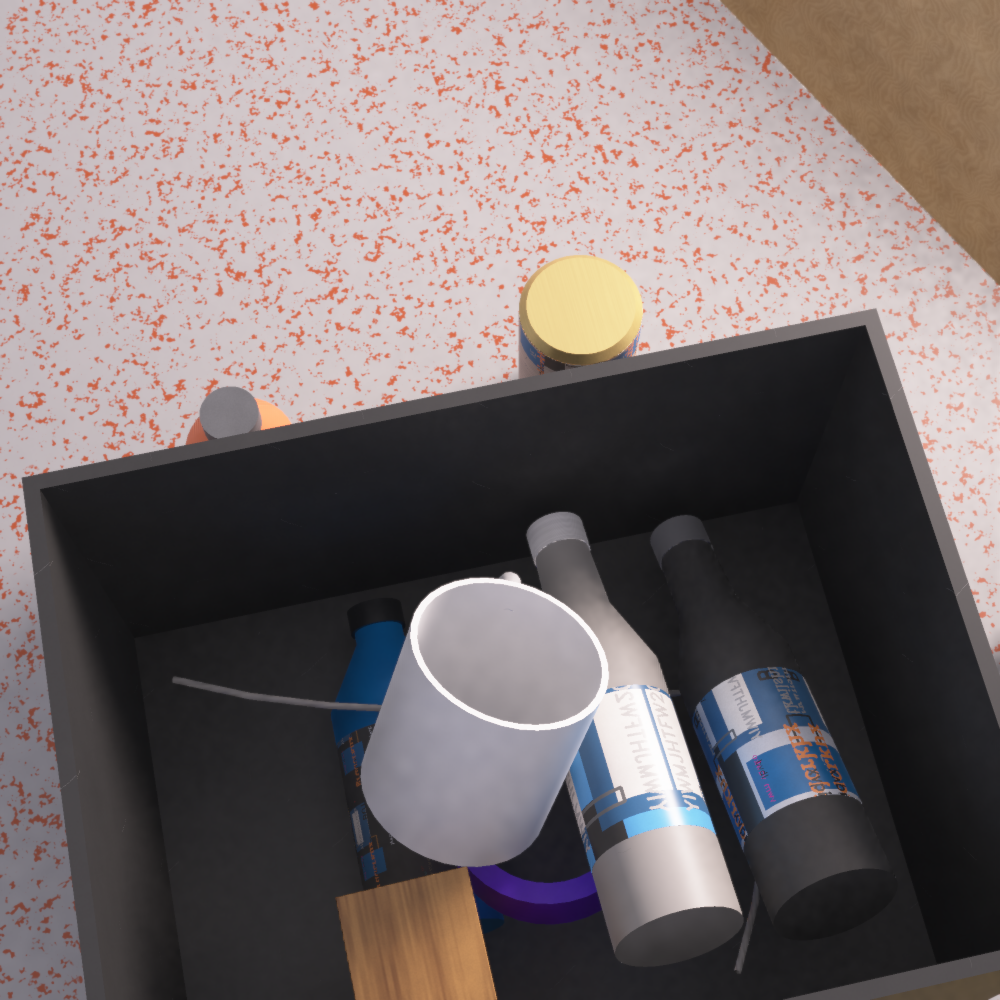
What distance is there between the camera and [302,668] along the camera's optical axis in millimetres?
995

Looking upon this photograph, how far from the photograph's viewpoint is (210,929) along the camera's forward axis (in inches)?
37.04

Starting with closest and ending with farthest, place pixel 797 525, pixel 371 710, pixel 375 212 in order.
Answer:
pixel 371 710
pixel 797 525
pixel 375 212

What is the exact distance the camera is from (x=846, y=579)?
3.137 feet

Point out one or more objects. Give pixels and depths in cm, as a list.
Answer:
- bottle (637, 782): 81.4 cm

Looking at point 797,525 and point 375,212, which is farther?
point 375,212

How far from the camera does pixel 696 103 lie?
1.139m

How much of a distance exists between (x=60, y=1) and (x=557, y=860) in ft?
2.125

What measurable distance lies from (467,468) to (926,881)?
31.9 cm

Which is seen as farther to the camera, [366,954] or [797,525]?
[797,525]

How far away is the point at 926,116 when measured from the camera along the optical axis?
1287mm

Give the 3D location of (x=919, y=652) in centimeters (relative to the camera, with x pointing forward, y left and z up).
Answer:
(85.0, -20.0, -7.3)

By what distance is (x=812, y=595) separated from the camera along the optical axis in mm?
1009

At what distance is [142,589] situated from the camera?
3.078ft

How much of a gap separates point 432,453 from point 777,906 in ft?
0.867

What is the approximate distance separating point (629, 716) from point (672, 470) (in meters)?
0.164

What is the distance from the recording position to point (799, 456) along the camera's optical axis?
966 mm

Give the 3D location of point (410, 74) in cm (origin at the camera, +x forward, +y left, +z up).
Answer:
(114.9, 5.8, 27.4)
